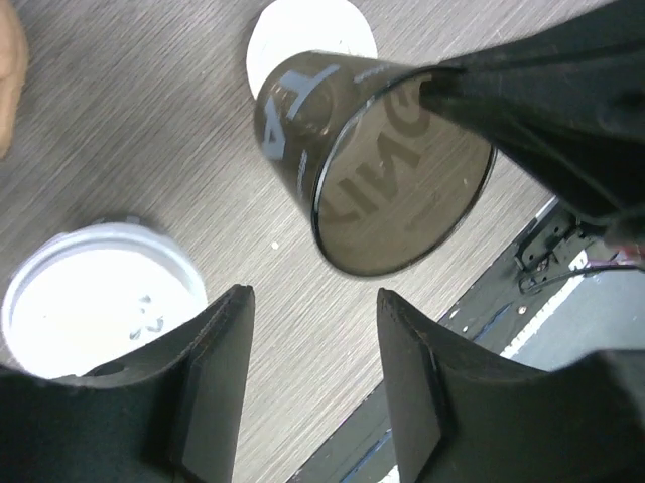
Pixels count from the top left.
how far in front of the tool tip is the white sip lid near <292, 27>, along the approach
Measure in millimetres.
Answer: Around 204 mm.
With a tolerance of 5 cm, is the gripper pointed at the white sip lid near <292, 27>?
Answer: Yes.
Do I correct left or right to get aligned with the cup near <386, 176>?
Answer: Right.
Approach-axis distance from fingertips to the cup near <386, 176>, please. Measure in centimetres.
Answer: Around 6.0 cm.
